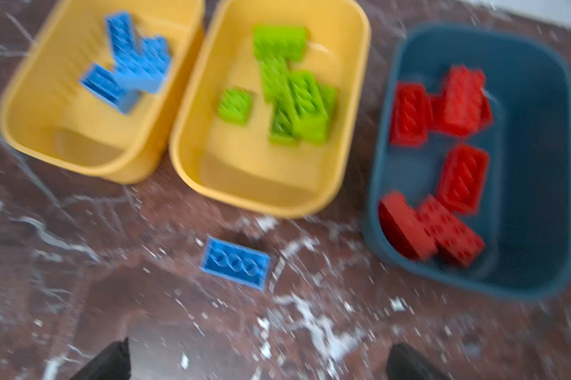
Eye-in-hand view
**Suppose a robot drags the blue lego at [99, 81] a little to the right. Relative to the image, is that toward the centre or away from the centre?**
toward the centre

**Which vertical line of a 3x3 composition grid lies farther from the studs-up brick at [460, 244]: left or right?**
left

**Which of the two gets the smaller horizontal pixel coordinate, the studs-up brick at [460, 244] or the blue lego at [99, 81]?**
the blue lego

